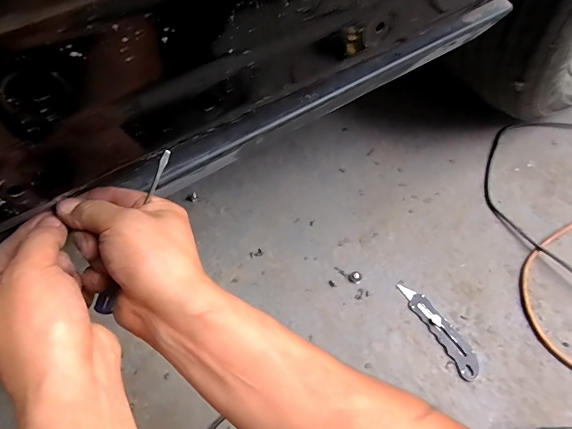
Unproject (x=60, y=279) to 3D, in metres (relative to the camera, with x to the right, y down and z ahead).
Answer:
(-0.127, 0.037, 0.215)

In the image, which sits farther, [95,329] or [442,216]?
[442,216]

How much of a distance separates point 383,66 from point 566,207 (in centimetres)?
54.7

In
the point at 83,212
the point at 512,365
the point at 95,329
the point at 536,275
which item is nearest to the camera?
the point at 95,329

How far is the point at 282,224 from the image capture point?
2.154 ft

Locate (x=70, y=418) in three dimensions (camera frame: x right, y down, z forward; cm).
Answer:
(-10.3, 9.7, 18.2)

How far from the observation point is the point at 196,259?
0.818 feet

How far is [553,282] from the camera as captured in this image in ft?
2.035

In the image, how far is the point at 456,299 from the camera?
1.977ft

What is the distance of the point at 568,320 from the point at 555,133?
41.6 centimetres

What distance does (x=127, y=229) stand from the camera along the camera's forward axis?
22.8cm

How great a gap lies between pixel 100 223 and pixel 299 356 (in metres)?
0.147

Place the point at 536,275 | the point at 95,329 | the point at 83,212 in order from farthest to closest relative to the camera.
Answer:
1. the point at 536,275
2. the point at 83,212
3. the point at 95,329

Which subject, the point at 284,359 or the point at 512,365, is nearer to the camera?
the point at 284,359

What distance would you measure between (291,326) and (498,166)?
1.699 feet

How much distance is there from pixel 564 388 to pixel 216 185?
611 millimetres

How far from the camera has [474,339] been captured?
56.8cm

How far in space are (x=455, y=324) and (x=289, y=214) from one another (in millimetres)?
315

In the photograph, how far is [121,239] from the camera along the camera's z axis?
226 mm

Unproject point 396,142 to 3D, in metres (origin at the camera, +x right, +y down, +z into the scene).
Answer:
(0.226, -0.147, 0.781)

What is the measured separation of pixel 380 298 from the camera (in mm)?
596

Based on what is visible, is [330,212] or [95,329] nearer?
[95,329]

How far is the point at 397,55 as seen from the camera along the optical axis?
0.379 meters
